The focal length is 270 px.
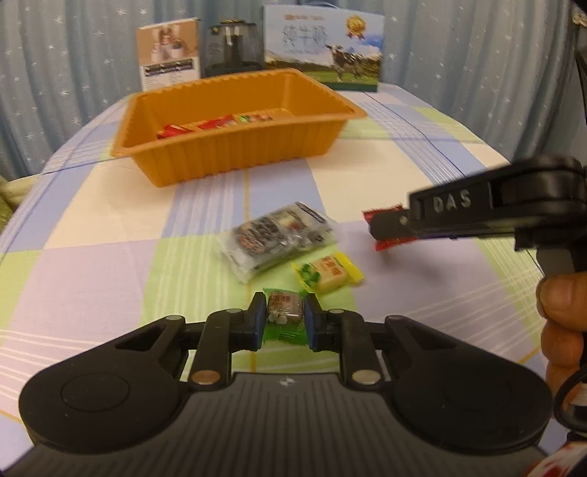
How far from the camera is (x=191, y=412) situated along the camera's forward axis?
0.046 m

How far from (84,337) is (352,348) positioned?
185mm

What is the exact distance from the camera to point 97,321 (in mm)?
158

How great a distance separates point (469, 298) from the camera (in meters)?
0.180

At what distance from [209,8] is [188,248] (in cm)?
76.5

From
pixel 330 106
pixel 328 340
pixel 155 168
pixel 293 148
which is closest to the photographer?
pixel 328 340

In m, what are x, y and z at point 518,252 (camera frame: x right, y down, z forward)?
(0.247, 0.022, 0.213)

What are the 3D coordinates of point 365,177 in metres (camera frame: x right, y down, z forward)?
(0.090, -0.063, 0.300)

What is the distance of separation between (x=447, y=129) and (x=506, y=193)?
1.544 ft

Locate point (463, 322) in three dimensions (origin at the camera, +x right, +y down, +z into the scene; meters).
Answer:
(0.132, 0.067, 0.165)

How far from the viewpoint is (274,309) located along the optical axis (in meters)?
0.142

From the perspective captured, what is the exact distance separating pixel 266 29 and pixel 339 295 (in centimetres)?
54.6

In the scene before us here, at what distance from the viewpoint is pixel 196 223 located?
9.35 inches

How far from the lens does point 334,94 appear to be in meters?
0.324

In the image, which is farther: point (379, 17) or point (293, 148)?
point (379, 17)

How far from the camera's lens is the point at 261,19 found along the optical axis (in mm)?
448

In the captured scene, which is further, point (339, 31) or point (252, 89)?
point (339, 31)

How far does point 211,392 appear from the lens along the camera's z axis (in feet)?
0.177

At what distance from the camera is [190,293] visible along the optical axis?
184 mm

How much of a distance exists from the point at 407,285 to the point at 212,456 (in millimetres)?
188

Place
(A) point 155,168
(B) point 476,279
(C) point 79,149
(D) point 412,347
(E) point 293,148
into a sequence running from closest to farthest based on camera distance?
(D) point 412,347 < (B) point 476,279 < (A) point 155,168 < (E) point 293,148 < (C) point 79,149

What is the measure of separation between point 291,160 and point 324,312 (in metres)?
0.243

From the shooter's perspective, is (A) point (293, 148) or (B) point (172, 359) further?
(A) point (293, 148)
